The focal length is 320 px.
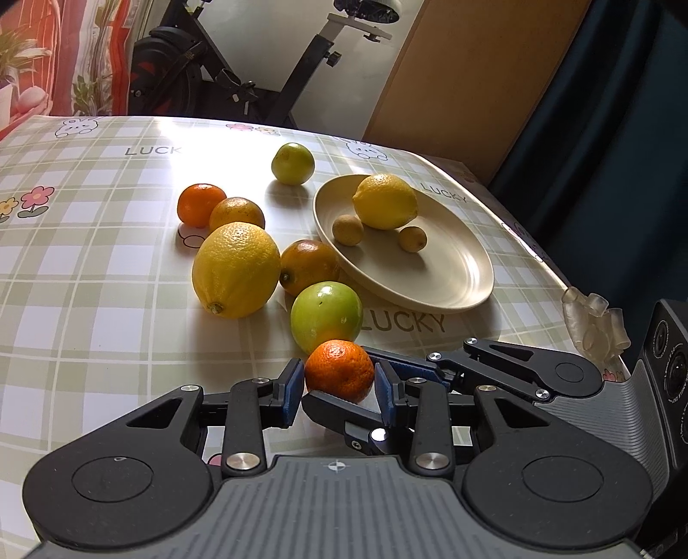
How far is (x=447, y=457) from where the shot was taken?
0.060m

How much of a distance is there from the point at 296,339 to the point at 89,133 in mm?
401

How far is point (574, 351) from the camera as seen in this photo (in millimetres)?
313

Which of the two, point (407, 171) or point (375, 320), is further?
point (407, 171)

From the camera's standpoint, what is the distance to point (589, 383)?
0.404 ft

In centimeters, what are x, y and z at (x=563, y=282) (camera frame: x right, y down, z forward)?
(37.1, -1.3, 43.6)

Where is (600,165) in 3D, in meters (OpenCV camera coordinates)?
(0.475, -0.226, 0.402)

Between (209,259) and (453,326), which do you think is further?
(453,326)

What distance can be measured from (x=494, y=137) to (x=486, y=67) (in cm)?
16.1

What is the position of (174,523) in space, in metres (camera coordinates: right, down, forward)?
(-0.029, 0.041, 0.040)

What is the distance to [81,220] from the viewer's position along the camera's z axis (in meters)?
0.208

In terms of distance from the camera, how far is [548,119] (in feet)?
1.643

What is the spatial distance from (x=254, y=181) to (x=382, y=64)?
1069 millimetres

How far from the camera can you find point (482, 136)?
0.600 meters

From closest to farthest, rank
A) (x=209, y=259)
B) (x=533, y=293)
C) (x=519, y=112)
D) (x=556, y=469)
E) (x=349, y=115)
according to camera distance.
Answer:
1. (x=556, y=469)
2. (x=209, y=259)
3. (x=533, y=293)
4. (x=519, y=112)
5. (x=349, y=115)

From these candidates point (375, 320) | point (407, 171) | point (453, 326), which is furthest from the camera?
point (407, 171)

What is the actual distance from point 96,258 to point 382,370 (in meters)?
0.217

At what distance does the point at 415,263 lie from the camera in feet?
0.998

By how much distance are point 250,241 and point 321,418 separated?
0.108m

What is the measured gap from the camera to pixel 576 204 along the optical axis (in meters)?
0.458

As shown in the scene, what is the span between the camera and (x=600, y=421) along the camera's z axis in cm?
9.8

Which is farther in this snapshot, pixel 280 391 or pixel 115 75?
pixel 115 75

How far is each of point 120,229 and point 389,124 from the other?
0.594 m
